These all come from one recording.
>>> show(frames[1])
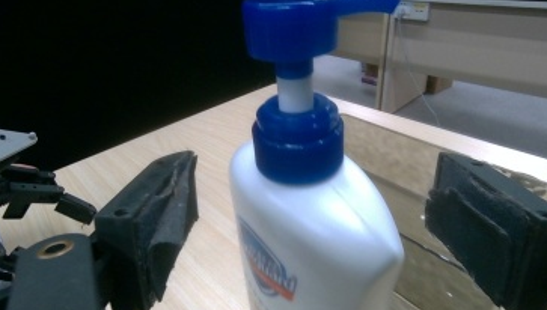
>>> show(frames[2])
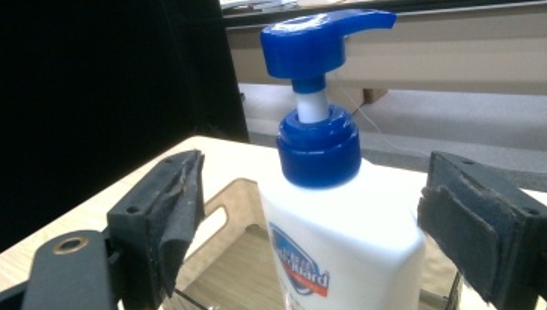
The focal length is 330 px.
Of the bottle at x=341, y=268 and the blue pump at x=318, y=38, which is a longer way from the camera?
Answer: The bottle
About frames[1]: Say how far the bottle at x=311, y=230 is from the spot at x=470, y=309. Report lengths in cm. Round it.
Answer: Approx. 21 cm
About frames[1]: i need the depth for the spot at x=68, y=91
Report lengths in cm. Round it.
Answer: Approx. 115 cm
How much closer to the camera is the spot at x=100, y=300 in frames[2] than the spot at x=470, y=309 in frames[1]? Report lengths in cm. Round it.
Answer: 19 cm
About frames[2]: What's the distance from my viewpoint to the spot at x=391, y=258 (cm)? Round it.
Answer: Approx. 12 cm
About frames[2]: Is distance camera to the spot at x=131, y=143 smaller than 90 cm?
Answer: No
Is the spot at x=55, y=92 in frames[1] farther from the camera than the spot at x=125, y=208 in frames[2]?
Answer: Yes
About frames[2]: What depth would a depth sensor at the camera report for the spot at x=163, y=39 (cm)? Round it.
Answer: Approx. 142 cm
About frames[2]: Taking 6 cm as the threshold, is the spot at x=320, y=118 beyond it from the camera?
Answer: Yes
